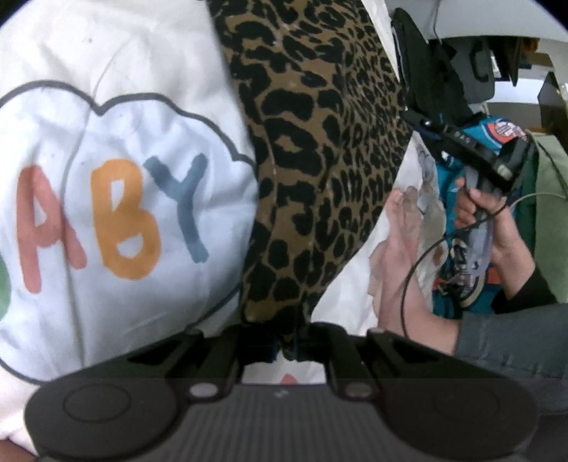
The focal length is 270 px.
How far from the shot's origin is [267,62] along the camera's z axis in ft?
0.37

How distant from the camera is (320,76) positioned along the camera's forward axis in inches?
5.04

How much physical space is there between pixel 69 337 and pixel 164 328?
4.3 centimetres

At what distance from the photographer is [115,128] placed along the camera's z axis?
0.08 metres

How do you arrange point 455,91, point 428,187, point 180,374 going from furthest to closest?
point 455,91 > point 428,187 > point 180,374

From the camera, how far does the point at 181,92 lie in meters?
0.10

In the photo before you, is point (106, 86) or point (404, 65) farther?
point (404, 65)

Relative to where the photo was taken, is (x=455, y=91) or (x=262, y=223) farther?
(x=455, y=91)

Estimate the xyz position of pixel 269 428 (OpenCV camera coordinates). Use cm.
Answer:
(-0.3, 3.9, 4.6)

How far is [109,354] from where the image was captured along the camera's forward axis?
0.08 meters

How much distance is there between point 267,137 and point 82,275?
4.11 inches

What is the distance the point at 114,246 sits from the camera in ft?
0.28

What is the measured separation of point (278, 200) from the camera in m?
0.13

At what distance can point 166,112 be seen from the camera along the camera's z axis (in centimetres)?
9.6

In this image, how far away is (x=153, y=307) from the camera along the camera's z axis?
0.10 meters

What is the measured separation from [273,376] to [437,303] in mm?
512

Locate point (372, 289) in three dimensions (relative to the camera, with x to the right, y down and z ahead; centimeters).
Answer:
(9.3, 4.6, 26.1)

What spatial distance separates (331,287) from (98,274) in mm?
165

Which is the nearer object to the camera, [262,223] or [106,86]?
[106,86]

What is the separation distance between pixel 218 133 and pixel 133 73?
5.2cm

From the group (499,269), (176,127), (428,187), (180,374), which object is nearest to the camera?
(180,374)

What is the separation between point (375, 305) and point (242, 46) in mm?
262

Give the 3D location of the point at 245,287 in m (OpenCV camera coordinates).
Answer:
(-0.018, 0.020, 0.120)
